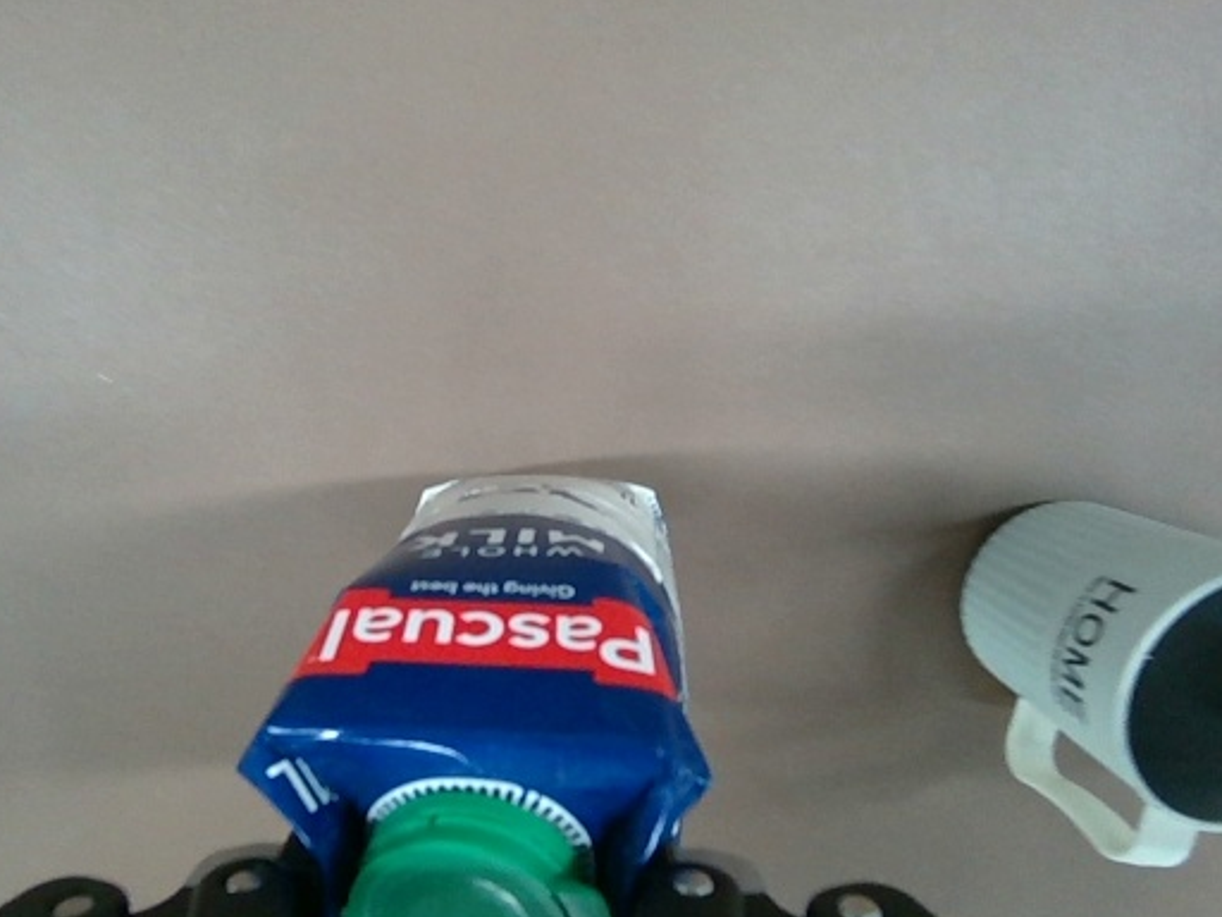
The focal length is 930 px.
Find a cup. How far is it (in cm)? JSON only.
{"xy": [1142, 638], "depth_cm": 26.1}
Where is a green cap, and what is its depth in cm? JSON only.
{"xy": [473, 911], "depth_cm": 11.7}
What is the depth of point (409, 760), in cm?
12.1
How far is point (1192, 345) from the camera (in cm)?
33.8
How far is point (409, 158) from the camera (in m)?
0.313
